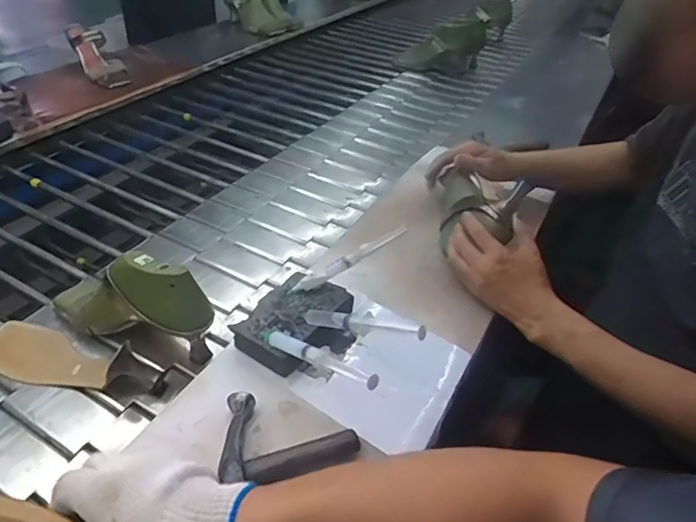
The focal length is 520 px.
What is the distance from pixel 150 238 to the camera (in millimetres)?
842

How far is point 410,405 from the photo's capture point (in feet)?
1.85

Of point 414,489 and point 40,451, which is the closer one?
point 414,489

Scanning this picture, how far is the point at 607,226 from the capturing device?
811 millimetres

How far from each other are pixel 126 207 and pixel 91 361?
0.39 m

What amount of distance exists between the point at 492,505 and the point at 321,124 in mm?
1026

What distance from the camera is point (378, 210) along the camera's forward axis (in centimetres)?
80.6

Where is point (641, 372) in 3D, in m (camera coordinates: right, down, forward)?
(0.332, 0.126, 0.586)

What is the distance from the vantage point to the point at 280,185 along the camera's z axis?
1000 mm

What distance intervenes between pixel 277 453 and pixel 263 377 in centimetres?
10.8

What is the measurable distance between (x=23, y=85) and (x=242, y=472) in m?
1.11

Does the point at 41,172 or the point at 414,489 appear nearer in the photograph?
the point at 414,489

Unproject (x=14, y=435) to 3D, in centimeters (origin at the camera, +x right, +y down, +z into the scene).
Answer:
(-36.2, 19.0, 56.4)

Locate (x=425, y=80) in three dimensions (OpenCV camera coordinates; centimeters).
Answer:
(23.1, -54.0, 154.8)

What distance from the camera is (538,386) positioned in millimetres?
1006

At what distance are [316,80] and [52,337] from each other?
42.96 inches

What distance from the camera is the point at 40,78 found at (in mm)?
1183

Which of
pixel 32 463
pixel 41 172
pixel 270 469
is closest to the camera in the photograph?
pixel 270 469

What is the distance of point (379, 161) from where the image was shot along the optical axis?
1132 millimetres

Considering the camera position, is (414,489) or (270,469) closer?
(414,489)

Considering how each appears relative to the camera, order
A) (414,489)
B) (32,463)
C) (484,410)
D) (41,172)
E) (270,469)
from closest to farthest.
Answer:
(414,489) < (270,469) < (32,463) < (41,172) < (484,410)

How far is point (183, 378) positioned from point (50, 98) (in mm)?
898

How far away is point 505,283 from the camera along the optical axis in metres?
0.63
